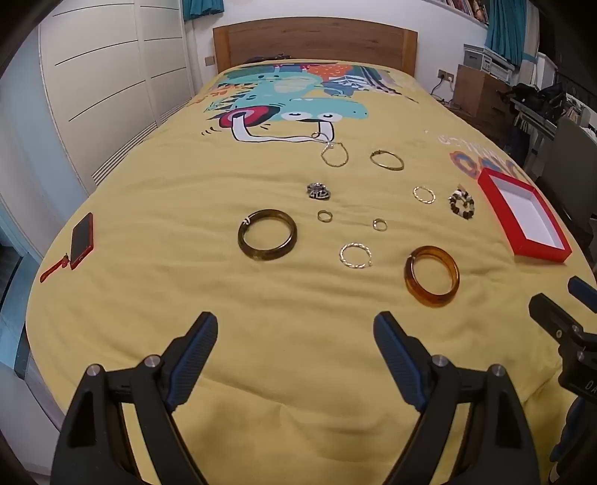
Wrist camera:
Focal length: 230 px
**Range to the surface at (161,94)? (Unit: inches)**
42.0

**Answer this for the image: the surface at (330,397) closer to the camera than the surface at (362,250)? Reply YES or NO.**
YES

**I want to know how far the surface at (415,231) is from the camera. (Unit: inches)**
11.1

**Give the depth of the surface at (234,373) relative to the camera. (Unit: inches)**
7.4

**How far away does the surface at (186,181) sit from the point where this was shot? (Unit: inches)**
15.3

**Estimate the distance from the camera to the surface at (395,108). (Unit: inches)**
26.4

